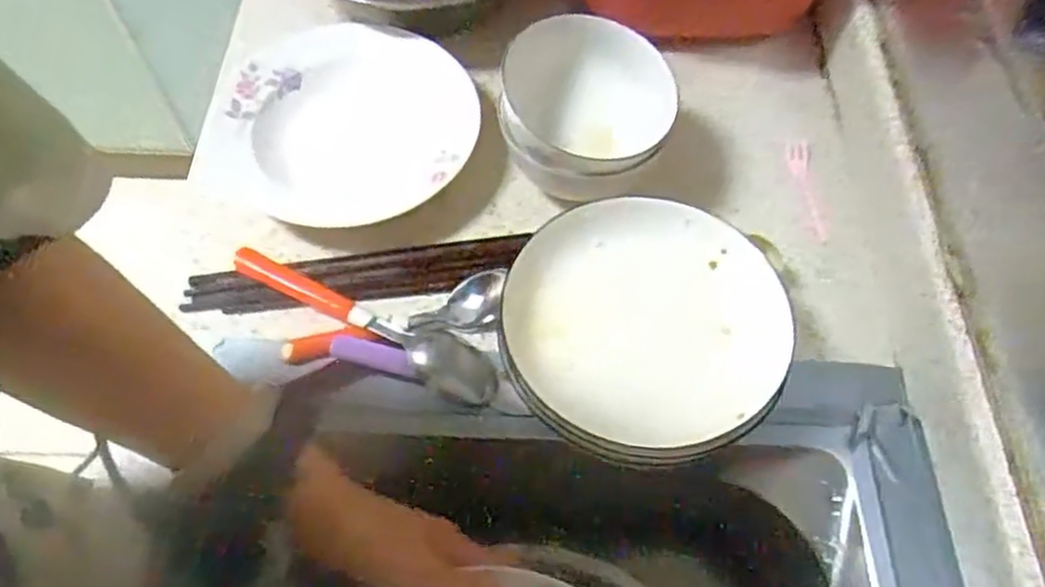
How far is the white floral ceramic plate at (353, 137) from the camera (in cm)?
56.1
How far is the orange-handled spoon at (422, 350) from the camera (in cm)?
49.5
